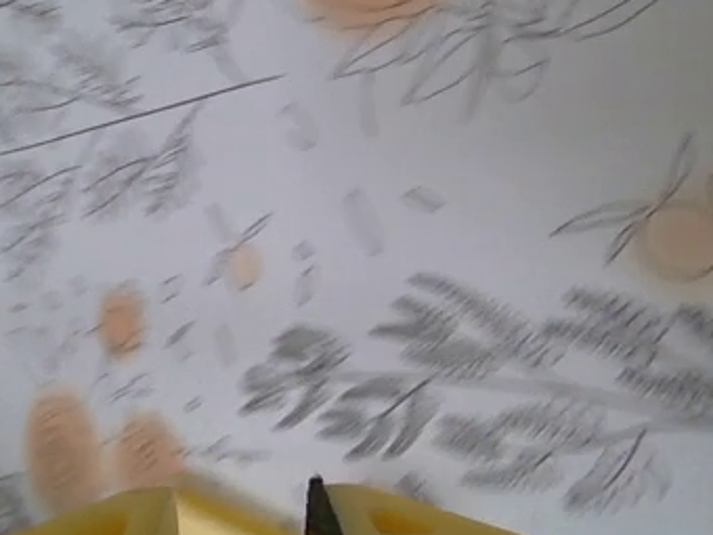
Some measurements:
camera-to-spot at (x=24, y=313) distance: 237 millimetres
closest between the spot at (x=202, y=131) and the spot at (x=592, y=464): the spot at (x=592, y=464)
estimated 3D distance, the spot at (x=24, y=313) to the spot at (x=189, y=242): 81 millimetres
